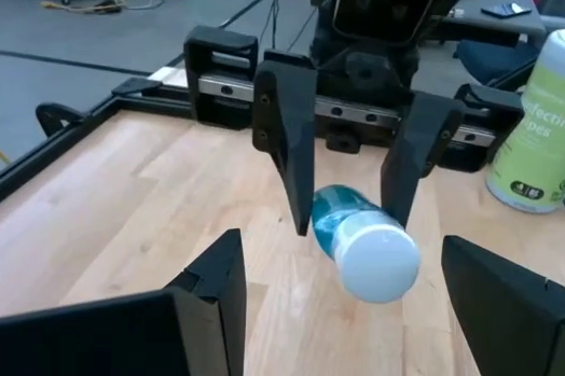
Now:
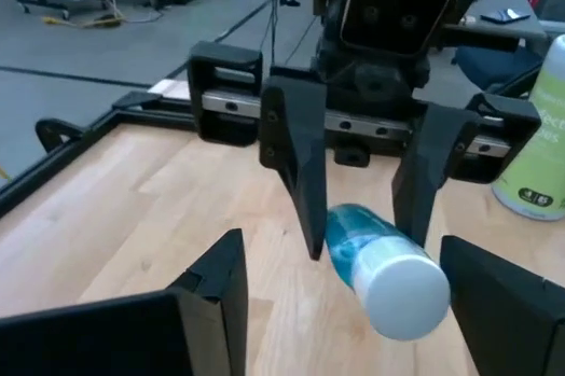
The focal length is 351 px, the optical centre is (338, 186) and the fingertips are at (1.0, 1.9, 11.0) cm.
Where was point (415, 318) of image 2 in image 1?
[386, 285]
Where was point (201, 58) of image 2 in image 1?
[197, 42]
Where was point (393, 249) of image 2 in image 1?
[370, 220]
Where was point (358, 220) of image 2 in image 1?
[342, 197]
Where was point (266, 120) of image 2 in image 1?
[259, 102]
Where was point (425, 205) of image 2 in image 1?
[408, 188]
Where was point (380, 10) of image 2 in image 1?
out of view
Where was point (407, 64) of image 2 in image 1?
[396, 52]
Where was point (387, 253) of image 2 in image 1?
[364, 222]
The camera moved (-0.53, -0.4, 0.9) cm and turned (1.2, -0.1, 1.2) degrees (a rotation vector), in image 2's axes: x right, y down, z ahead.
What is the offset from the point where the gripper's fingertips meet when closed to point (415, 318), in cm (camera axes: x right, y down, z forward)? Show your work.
Same point in image 1: (386, 285)
Lens distortion: small
With the camera's turn undone = (386, 285) rotated by (-1.2, 0.1, -1.2) degrees = (389, 292)
Shift in x = 389 − 415 = -26 px
Pixels from centre = 389 − 338 = 51 px
Depth = (focal length × move right − pixels from centre × move ahead) ÷ shift = (351 × (-0.53) − 51 × 0.9) ÷ (-26) = (-186.03 − 45.9) ÷ (-26) = -231.93 ÷ (-26) = 8.9 cm
Right of the camera = (x − centre x) × depth ÷ focal length = (415 − 338) × 8.9 ÷ 351 = 2.0 cm
Down from the camera = (y − centre y) × depth ÷ focal length = (318 − 186) × 8.9 ÷ 351 = 3.3 cm
Offset = (right, down, depth) − fingertips = (2.0, 3.3, 8.9) − (1.0, 1.9, 11.0) = (1.0, 1.4, -2.1) cm
Between the fingers? yes
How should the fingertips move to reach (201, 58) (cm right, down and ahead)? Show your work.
Same point in image 1: (197, 42)
Lens distortion: small
With the camera's turn undone = (197, 42) rotated by (-1.2, 0.1, -1.2) degrees = (196, 54)
Shift in x = 196 − 201 = -5 px, too small to triangulate
Depth by eye ≈ 16.8 cm
Right of the camera = (x − centre x) × depth ÷ focal length = (201 − 338) × 16.8 ÷ 351 = -6.6 cm
Down from the camera = (y − centre y) × depth ÷ focal length = (58 − 186) × 16.8 ÷ 351 = -6.1 cm
Offset = (right, down, depth) − fingertips = (-6.6, -6.1, 16.8) − (1.0, 1.9, 11.0) = (-7.6, -8.0, 5.8) cm
Between the fingers? no
